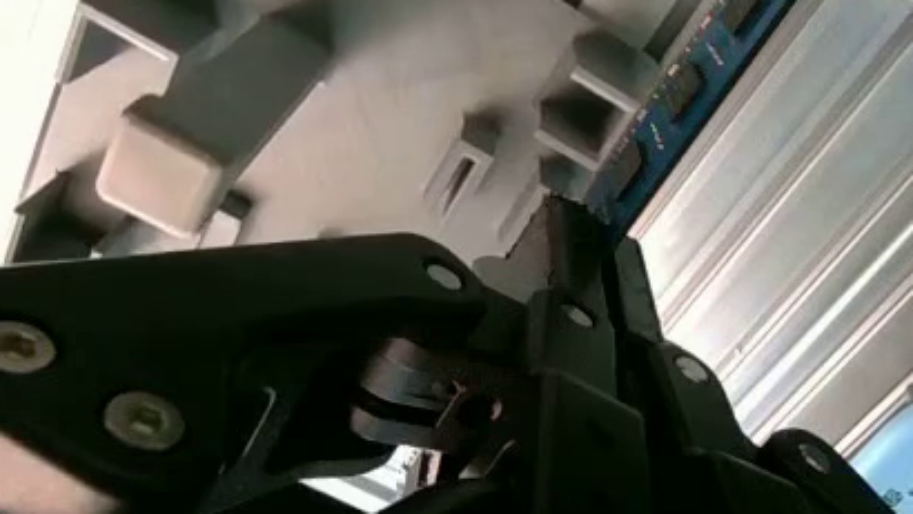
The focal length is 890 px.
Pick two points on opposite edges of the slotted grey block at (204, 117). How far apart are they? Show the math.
Actual span ~ 2.9 cm
Endpoints: (170, 90), (252, 155)
Span in the image = sqrt((252 - 170)**2 + (155 - 90)**2) = 105 px
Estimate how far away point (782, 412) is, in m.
0.44
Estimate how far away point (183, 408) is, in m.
0.08
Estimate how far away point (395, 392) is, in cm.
11.6
